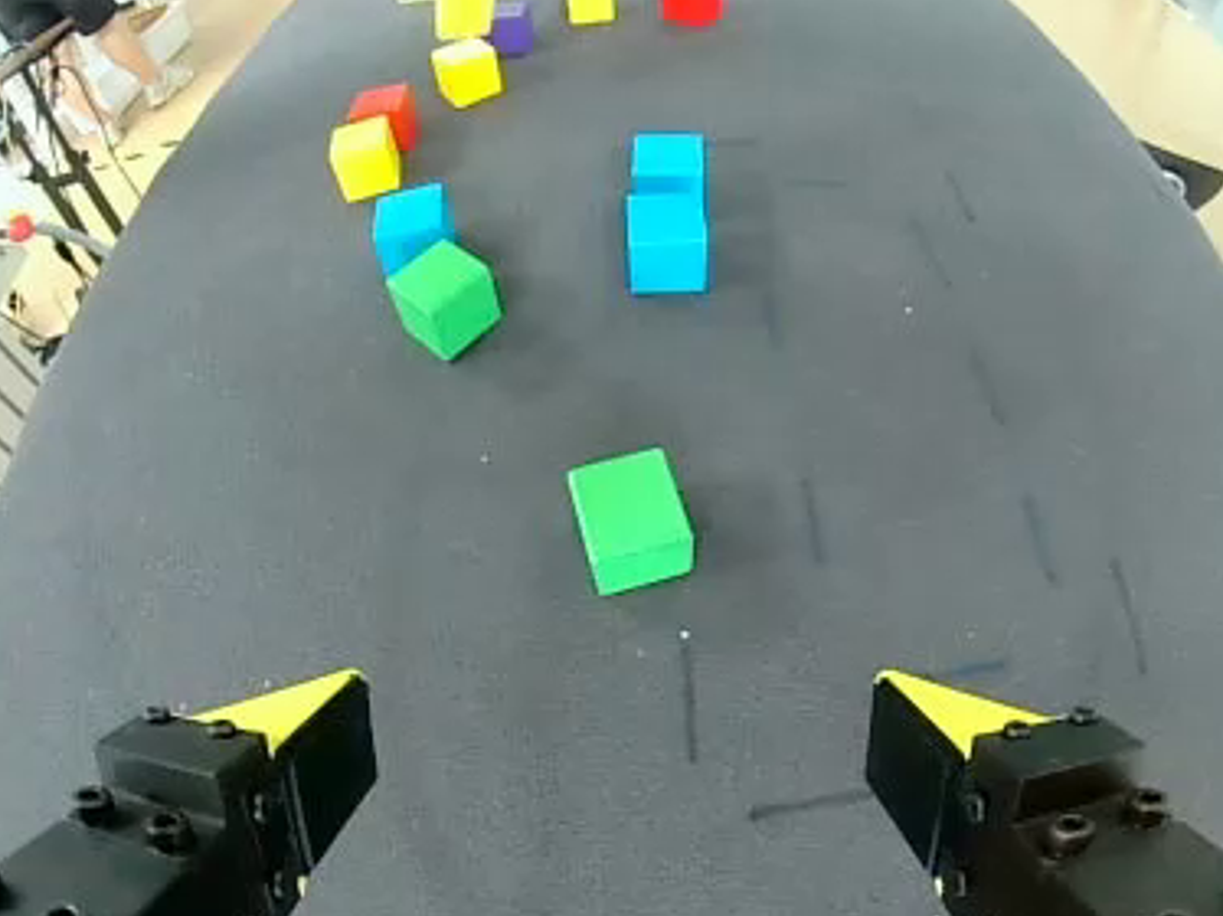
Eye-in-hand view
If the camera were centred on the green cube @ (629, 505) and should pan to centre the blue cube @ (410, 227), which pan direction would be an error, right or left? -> Right
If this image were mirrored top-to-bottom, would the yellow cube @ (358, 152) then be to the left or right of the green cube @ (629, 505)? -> Left
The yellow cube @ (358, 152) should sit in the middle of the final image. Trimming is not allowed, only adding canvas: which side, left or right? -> Left
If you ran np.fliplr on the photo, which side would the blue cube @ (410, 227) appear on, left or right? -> Right
